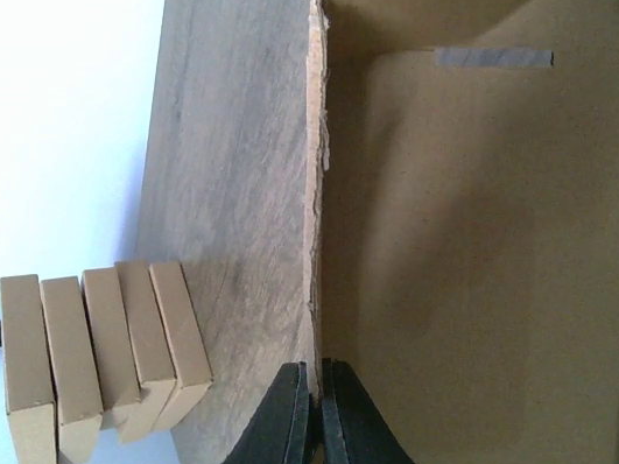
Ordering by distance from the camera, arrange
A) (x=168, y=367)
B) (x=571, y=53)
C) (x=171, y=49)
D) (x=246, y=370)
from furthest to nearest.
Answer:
1. (x=171, y=49)
2. (x=168, y=367)
3. (x=246, y=370)
4. (x=571, y=53)

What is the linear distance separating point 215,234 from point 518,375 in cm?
30.5

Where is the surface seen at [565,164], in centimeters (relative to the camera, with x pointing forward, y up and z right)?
(14.0, 2.1, 8.0)

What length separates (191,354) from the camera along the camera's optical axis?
1.457ft

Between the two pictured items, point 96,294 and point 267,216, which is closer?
point 267,216

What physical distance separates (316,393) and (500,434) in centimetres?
9.9

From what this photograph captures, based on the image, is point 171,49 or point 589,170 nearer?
point 589,170

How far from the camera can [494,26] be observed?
129mm

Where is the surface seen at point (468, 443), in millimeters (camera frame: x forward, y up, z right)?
(145, -67, 50)

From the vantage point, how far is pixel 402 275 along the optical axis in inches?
5.48

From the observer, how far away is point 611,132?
136 millimetres

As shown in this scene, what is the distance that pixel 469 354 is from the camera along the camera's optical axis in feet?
0.468

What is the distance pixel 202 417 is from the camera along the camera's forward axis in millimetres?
485

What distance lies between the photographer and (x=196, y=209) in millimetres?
439

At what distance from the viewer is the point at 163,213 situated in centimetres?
53.3

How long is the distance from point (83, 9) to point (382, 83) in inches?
18.05

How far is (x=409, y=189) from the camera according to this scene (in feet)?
0.456

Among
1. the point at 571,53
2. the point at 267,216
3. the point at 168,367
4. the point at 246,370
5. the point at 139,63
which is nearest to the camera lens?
the point at 571,53

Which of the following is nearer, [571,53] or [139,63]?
[571,53]

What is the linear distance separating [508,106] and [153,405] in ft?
1.434

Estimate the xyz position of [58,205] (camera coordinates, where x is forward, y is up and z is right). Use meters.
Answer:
(0.605, 0.035, -0.333)

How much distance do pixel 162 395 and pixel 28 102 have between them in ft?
1.154
